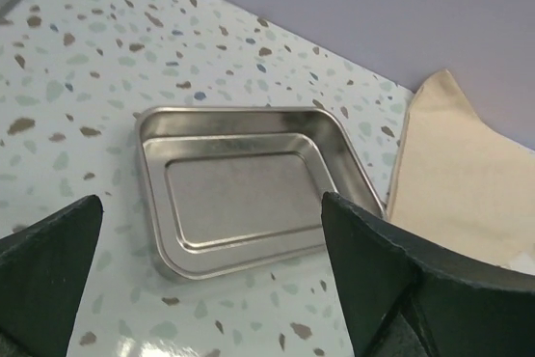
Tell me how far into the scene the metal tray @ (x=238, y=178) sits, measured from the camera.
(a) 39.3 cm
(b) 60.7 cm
a

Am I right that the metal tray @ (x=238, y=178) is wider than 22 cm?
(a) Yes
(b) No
b

